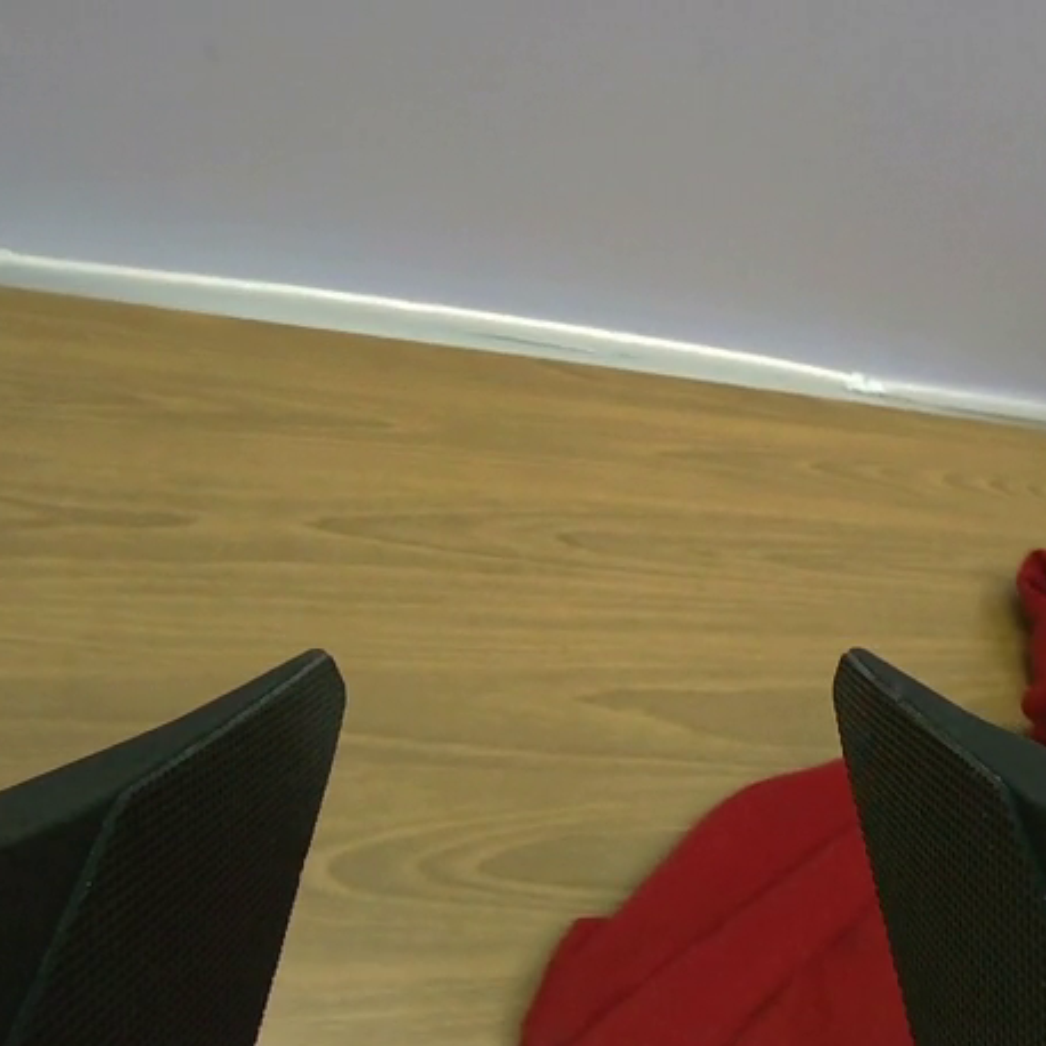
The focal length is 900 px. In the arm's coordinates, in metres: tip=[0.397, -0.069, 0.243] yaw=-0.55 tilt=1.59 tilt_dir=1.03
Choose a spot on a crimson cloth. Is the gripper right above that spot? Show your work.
Crimson cloth: pixel (738, 980)
Where the gripper would land: (449, 1018)
Error right in the picture ≈ 0.102 m
Error up in the picture ≈ 0.015 m
Picture right, in the arm's axes = (cos(yaw), sin(yaw)) = (cos(-0.55), sin(-0.55)) = (0.853, -0.523)
Picture up, in the arm's axes = (-sin(yaw), cos(yaw)) = (0.523, 0.853)
Move = error right × picture right + error up × picture up = 0.102 × (0.853, -0.523) + 0.015 × (0.523, 0.853) = (0.095, -0.041) m
Goal = tip + move = (0.397, -0.069) + (0.095, -0.041) = (0.492, -0.110) m
Length of the move = √(0.095² + (-0.041)²) = 0.103 m
Lined up (within 0.02 m)? 0.103 ≥ 0.02, so no
